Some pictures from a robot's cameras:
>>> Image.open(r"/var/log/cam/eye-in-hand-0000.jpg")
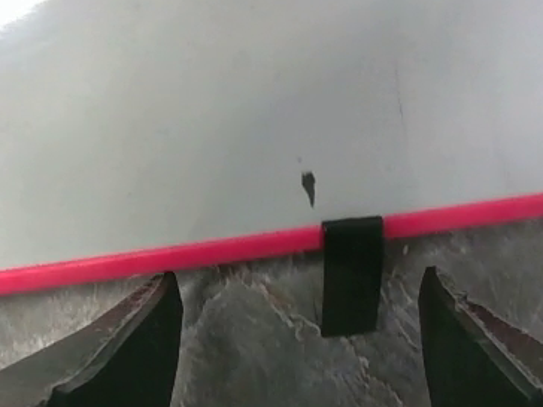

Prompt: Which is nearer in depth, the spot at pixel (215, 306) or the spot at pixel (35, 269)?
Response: the spot at pixel (35, 269)

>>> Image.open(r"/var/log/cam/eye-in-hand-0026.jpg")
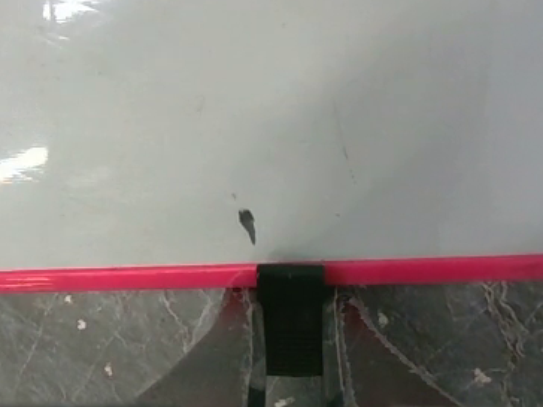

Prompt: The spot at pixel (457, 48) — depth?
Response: 123 mm

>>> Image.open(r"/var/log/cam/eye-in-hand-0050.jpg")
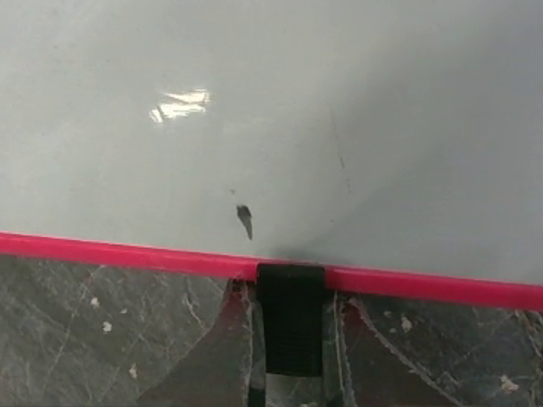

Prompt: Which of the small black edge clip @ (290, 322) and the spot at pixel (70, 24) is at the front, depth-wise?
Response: the small black edge clip @ (290, 322)

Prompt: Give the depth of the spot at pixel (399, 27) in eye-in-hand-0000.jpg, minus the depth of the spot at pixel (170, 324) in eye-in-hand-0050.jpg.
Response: -44 mm

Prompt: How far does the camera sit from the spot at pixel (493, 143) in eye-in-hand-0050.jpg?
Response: 128 mm

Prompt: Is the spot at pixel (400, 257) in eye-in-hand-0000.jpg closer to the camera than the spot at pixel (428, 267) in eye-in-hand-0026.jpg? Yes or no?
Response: no

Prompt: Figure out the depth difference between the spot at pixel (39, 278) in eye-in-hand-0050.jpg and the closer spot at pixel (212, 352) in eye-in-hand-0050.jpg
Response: 81 mm

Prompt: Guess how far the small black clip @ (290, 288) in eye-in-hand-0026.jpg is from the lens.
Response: 131 mm

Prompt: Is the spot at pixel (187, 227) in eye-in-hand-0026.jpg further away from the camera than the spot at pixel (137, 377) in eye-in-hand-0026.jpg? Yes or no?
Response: no

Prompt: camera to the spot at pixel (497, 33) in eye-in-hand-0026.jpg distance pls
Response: 121 mm

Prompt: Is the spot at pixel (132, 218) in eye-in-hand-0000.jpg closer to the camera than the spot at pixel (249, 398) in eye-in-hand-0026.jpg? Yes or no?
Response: no

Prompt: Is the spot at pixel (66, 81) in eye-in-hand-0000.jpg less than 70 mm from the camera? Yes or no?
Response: no

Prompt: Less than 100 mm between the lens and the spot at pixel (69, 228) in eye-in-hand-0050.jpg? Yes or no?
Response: no

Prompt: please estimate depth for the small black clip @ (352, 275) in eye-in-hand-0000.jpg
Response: 141 mm

